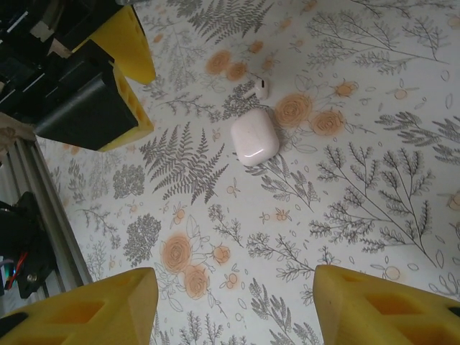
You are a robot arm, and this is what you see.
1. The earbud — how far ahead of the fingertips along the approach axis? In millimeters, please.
249mm
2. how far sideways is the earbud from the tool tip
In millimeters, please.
30mm to the right
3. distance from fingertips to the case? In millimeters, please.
198mm
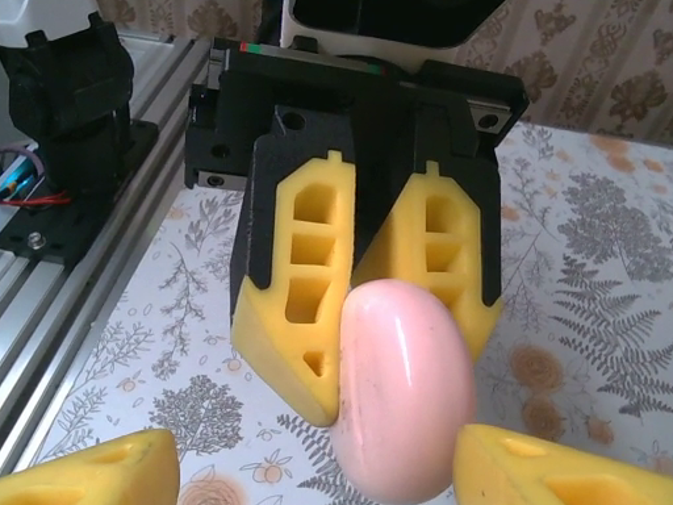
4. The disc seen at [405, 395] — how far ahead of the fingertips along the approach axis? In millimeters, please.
10mm
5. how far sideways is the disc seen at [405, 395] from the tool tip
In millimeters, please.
18mm to the right
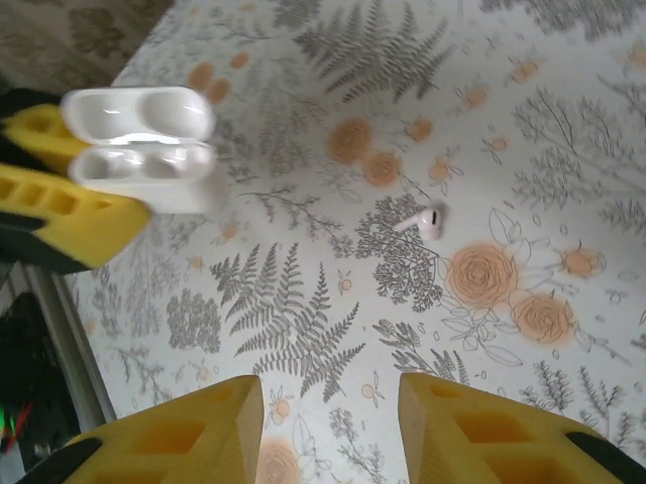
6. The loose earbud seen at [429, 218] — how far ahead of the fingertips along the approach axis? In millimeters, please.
169mm
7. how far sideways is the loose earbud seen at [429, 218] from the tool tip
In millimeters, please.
67mm to the right
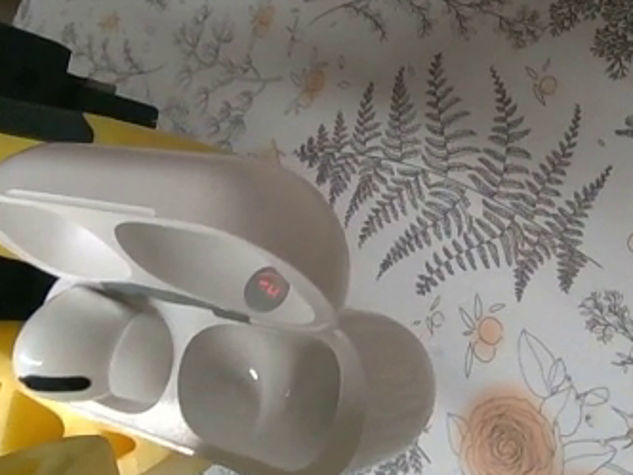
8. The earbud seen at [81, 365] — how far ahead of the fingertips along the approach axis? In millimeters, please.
10mm
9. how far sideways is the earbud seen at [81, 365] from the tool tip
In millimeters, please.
41mm to the left
